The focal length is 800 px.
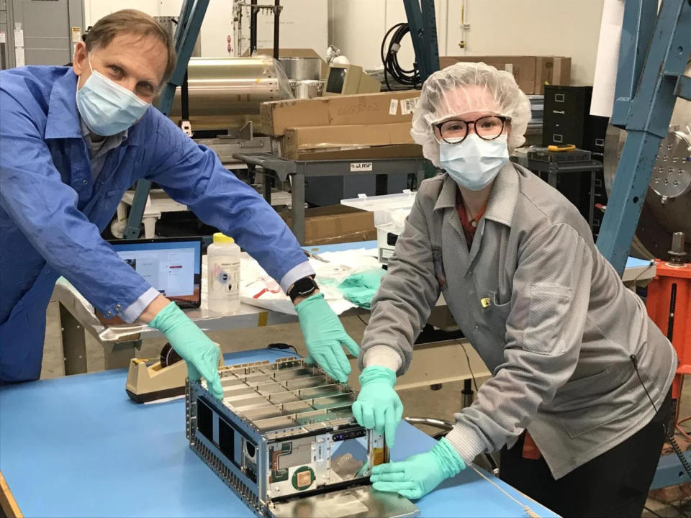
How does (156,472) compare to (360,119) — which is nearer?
(156,472)

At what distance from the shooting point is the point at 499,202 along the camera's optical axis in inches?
54.4

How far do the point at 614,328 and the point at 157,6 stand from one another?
6.99 m

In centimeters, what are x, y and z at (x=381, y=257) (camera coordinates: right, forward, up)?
(11, 241, 0)

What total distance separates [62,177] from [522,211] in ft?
2.90

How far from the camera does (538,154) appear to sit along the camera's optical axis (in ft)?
14.1

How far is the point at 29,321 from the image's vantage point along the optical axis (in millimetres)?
1729

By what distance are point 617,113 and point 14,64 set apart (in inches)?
202

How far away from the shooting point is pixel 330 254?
262 centimetres

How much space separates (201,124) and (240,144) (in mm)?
269

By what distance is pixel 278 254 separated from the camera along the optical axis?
5.67 feet

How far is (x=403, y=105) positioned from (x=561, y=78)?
1227mm

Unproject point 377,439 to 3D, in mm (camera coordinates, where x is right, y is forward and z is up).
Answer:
(51, 1280, -289)

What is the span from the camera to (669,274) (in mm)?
2455

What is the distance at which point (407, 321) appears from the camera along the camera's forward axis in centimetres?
151

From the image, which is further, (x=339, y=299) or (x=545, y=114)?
(x=545, y=114)

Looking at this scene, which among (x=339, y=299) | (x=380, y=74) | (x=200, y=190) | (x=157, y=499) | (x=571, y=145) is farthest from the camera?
(x=380, y=74)

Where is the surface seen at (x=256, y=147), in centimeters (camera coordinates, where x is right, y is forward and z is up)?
(-56, 506, 71)

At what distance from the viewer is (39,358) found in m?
1.75

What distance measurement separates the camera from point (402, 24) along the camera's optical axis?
230 inches

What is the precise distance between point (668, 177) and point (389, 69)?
11.0 feet

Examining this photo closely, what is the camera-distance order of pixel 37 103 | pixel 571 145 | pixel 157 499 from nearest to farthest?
1. pixel 157 499
2. pixel 37 103
3. pixel 571 145
